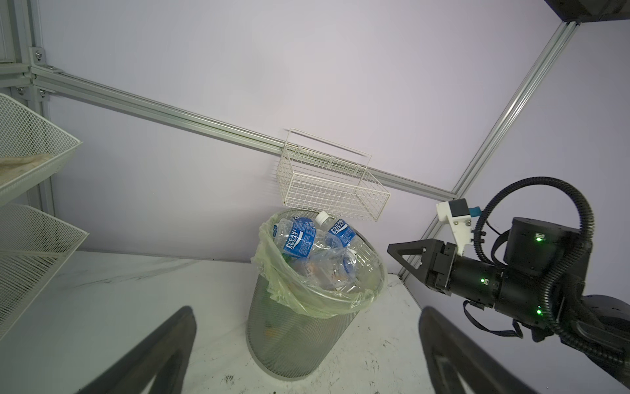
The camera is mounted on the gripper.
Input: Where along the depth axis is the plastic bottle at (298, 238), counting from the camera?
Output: Relative to the camera, the plastic bottle at (298, 238) sits at a depth of 413 millimetres.
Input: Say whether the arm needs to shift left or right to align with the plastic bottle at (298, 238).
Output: The side of the gripper that the plastic bottle at (298, 238) is on is the left.
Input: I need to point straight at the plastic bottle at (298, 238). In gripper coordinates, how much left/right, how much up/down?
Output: To center the plastic bottle at (298, 238) on the tool axis, the gripper moves 15 millimetres left and 168 millimetres down.
